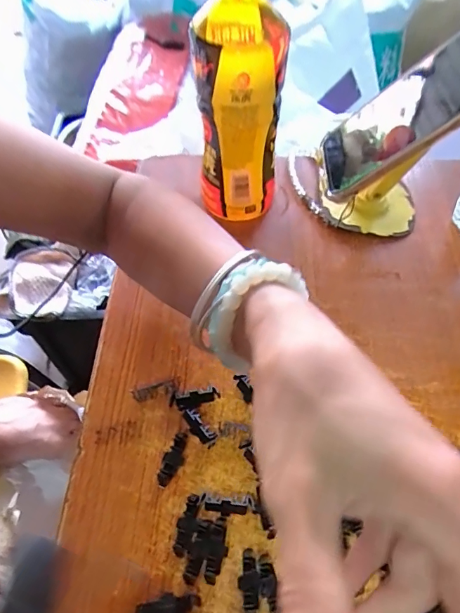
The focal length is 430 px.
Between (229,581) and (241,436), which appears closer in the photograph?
(229,581)

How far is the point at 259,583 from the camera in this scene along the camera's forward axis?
23.9 centimetres

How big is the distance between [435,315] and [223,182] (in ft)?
0.697

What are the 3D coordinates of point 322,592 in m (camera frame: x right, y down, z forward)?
(0.024, 0.076, 0.108)

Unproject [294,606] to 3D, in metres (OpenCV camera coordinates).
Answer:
(0.017, 0.082, 0.110)

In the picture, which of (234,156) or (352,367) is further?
(234,156)

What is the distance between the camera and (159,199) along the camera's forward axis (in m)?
0.268

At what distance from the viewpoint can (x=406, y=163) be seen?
1.134ft

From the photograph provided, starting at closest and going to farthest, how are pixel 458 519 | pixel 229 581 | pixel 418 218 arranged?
pixel 458 519
pixel 229 581
pixel 418 218

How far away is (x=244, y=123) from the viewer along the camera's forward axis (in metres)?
0.333

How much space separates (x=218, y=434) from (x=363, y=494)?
18.1 centimetres

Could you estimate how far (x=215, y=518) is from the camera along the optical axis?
0.258 metres

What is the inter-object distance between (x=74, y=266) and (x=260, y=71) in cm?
56.1

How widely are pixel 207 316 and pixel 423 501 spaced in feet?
0.389

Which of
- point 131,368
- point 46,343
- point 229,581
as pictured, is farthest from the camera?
point 46,343

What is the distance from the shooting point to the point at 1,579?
1.344 ft

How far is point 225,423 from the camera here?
0.295 m

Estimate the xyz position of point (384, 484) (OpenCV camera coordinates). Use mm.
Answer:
(44, 50, 117)

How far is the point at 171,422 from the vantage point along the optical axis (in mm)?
299

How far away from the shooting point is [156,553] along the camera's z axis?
250mm

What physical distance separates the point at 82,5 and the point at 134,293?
1.085m

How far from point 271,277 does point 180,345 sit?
165mm

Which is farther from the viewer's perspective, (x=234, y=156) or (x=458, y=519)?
(x=234, y=156)
